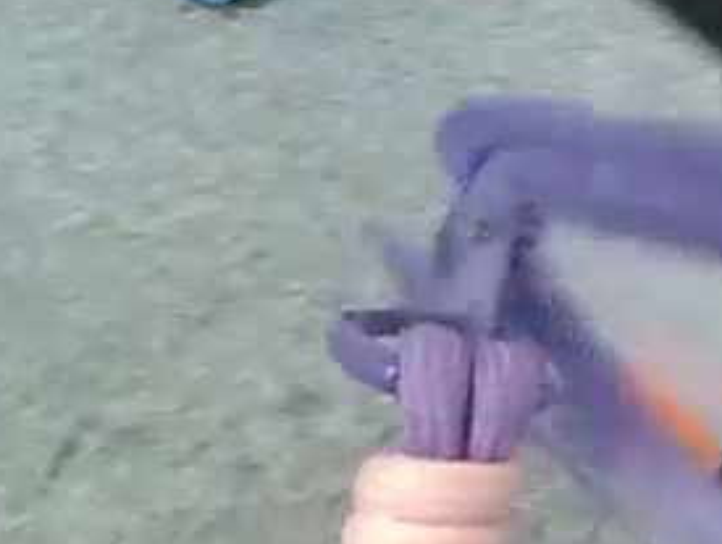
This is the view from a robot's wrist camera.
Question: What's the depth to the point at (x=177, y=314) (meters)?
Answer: 0.414m

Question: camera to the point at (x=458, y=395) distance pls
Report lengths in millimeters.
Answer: 115mm

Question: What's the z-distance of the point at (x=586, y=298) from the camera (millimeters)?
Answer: 395mm

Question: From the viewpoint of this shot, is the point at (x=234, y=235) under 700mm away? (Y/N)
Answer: Y

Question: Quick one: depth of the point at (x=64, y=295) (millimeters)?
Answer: 428mm

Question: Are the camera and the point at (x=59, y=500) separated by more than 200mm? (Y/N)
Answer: Y

